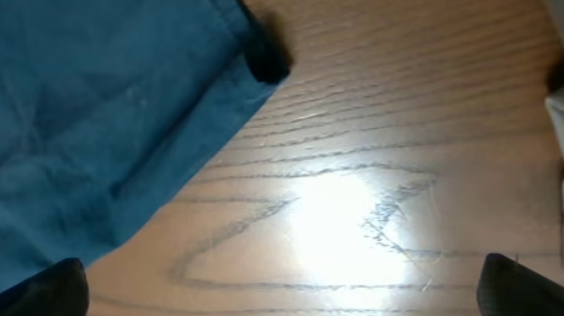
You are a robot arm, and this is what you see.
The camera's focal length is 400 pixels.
[INFO] lateral gap from the jaws to the blue cloth at (88, 65): 117 mm left.
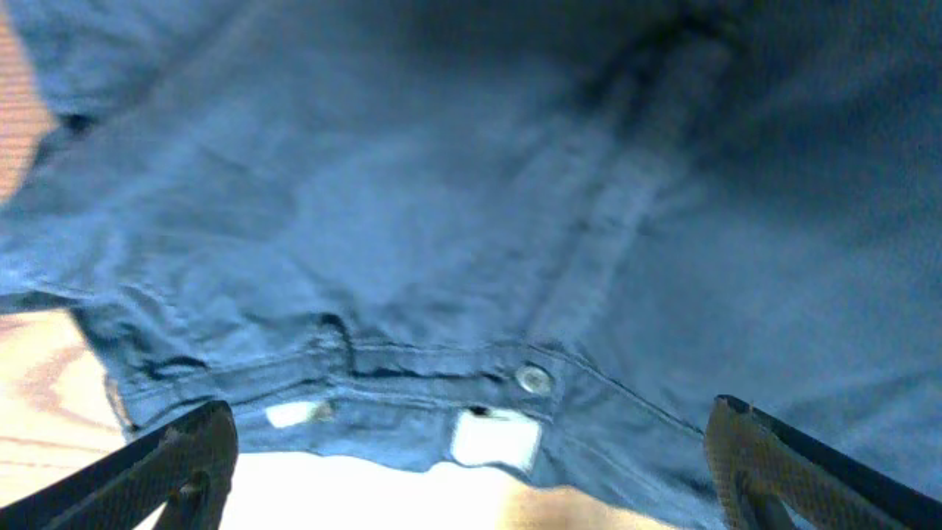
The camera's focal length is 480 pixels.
[INFO] lateral gap from the jaws to the blue cloth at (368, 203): 44 mm left.
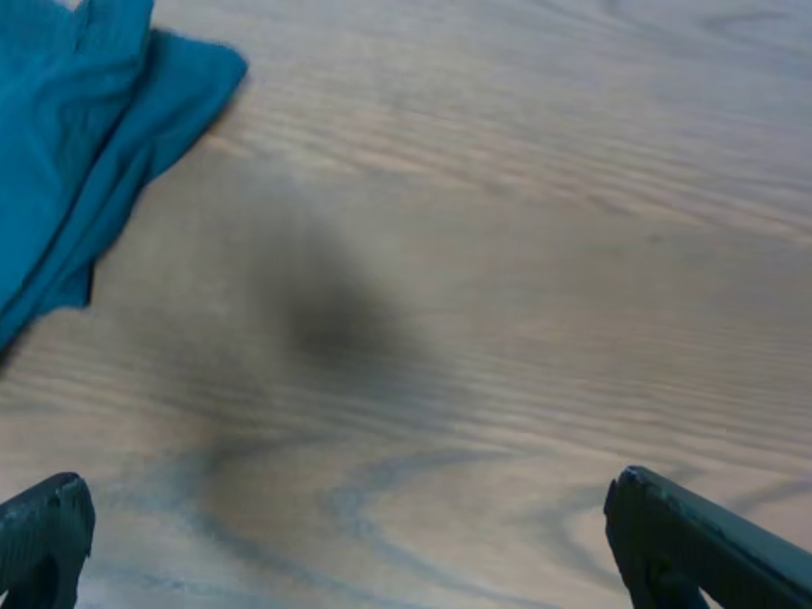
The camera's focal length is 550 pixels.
[INFO] lateral gap from the jaws to the blue cloth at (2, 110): 184 mm left.
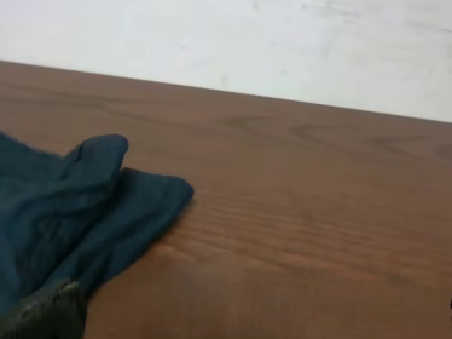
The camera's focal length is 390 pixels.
[INFO] lateral gap from the jaws to the blue cloth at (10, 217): 163 mm left.
